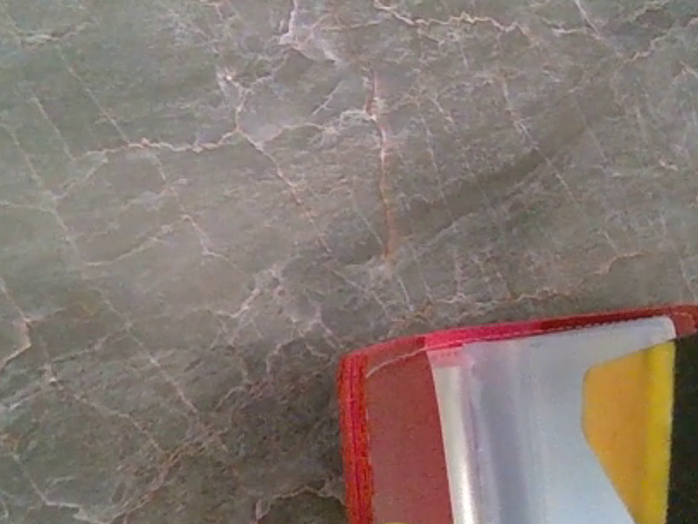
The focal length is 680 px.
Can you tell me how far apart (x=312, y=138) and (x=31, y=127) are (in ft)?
0.185

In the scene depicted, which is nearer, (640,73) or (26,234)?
(26,234)

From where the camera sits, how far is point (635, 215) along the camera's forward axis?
0.188 meters

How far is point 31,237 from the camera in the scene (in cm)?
12.8

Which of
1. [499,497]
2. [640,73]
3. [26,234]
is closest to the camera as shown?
[26,234]

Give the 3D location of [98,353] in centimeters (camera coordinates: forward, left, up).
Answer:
(13.0, 4.8, -1.8)

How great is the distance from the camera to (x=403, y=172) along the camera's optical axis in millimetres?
160

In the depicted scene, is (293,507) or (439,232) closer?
(293,507)

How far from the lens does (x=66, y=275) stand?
5.10 inches

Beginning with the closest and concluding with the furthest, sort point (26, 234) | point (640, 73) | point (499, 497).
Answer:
point (26, 234), point (499, 497), point (640, 73)

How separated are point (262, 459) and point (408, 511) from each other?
0.108ft

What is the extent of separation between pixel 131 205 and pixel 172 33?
3.7 centimetres

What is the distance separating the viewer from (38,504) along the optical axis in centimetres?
12.3

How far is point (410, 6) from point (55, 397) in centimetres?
11.8

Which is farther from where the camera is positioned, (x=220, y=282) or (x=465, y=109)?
(x=465, y=109)

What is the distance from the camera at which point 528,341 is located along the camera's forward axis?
0.527 ft

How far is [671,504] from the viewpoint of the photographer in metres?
0.110

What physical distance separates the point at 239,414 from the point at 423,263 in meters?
0.055

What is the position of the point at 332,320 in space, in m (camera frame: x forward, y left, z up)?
(0.150, 0.004, -0.013)

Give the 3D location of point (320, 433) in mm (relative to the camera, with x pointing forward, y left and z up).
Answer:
(146, 6, -38)

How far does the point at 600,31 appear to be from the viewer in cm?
18.9

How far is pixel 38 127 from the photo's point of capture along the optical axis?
0.130 meters

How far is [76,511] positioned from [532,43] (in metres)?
0.153
